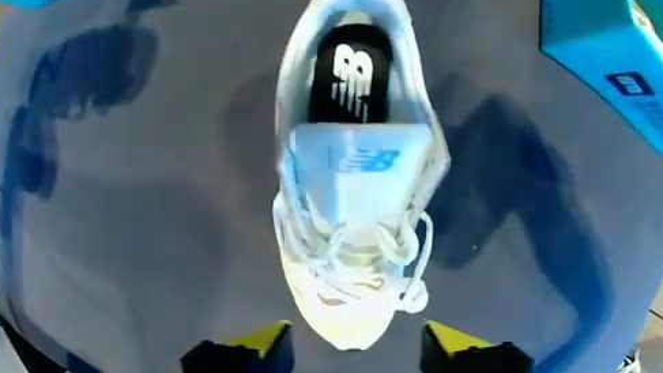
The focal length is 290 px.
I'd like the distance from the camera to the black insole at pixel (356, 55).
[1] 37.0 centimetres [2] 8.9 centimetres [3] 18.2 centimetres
3
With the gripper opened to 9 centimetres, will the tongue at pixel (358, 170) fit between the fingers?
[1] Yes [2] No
1
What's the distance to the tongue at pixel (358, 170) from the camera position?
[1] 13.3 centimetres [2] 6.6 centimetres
1
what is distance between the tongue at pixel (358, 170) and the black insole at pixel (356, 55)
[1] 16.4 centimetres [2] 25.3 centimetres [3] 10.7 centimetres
3
